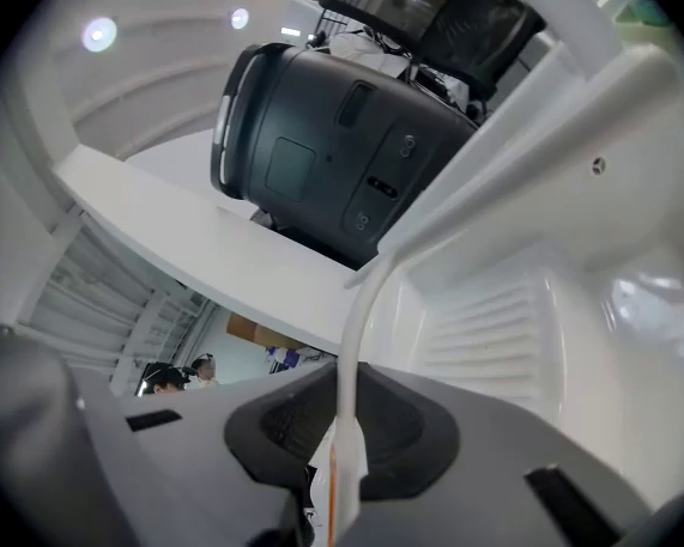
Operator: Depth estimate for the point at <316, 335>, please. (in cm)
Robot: 45.2 cm
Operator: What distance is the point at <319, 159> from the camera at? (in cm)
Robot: 42.3 cm
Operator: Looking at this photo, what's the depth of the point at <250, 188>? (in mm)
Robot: 515 mm
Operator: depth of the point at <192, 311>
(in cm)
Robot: 261.4 cm
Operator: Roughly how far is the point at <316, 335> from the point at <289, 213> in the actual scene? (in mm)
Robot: 385 mm
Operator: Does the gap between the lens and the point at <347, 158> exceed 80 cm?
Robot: no
